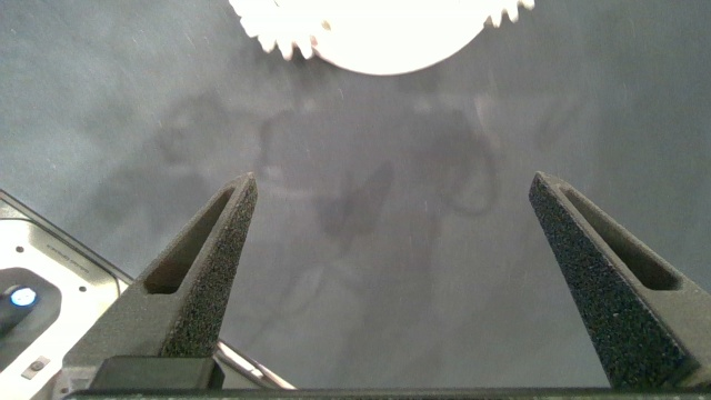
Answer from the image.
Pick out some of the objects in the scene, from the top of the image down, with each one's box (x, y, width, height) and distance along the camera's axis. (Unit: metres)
1. white plastic gear: [230, 0, 304, 74], 0.197 m
2. silver metal device: [0, 191, 294, 209], 0.346 m

